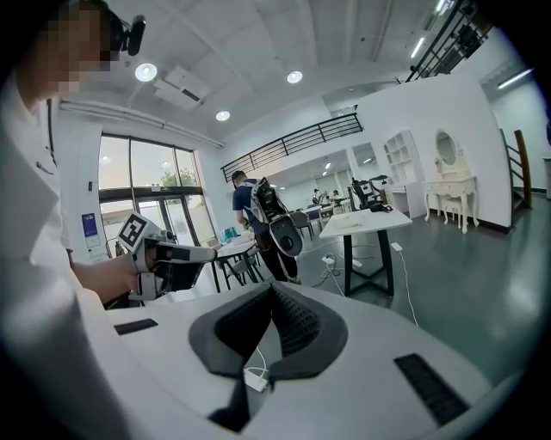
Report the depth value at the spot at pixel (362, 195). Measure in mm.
approximately 2979 millimeters

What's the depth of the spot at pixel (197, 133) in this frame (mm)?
approximately 4327 millimeters

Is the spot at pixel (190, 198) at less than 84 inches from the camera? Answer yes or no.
no

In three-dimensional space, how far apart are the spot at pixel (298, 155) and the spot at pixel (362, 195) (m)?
approximately 2.897 meters

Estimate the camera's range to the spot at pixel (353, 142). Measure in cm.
approximately 400.0 centimeters

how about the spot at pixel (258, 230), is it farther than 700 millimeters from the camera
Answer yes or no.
yes

